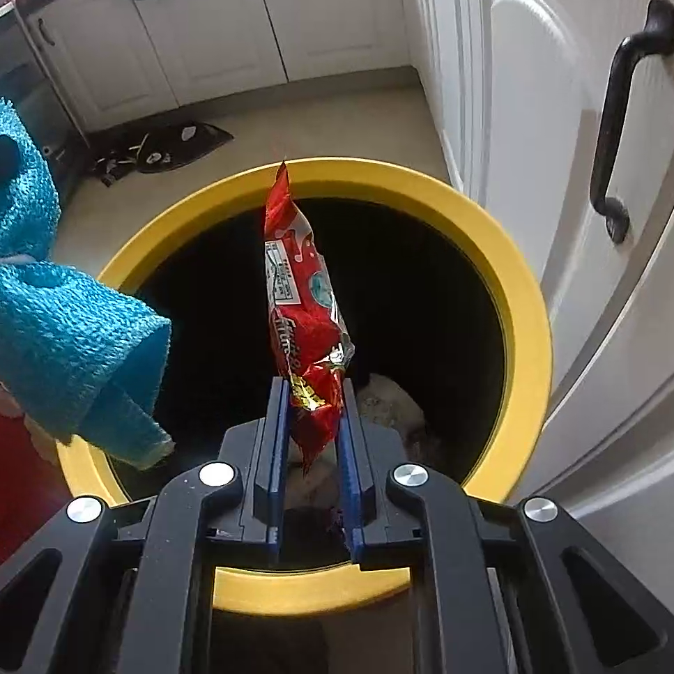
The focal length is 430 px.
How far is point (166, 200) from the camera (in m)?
1.237
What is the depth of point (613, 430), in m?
0.187
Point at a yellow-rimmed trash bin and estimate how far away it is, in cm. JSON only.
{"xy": [442, 304], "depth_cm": 27.7}
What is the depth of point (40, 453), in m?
0.191
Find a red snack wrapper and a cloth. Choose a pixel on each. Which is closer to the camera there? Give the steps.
Red snack wrapper: pixel (313, 349), depth ≈ 13.1 cm
Cloth: pixel (81, 352), depth ≈ 10.7 cm
Depths: 10.7 < 13.1
Answer: cloth
